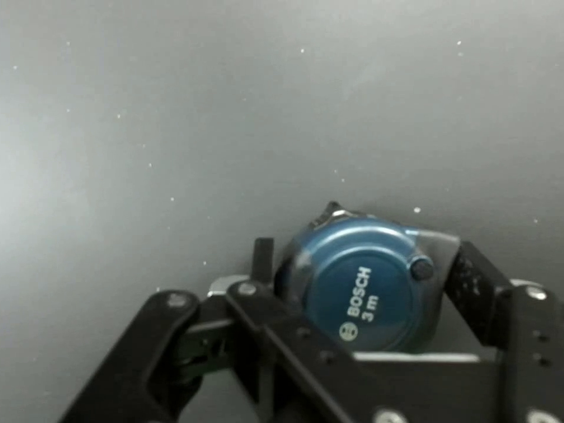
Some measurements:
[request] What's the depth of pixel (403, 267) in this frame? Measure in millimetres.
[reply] 149 mm
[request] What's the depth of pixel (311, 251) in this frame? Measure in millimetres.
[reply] 146 mm
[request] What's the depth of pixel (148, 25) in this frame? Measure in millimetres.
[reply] 185 mm
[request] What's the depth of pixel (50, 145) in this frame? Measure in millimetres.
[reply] 188 mm
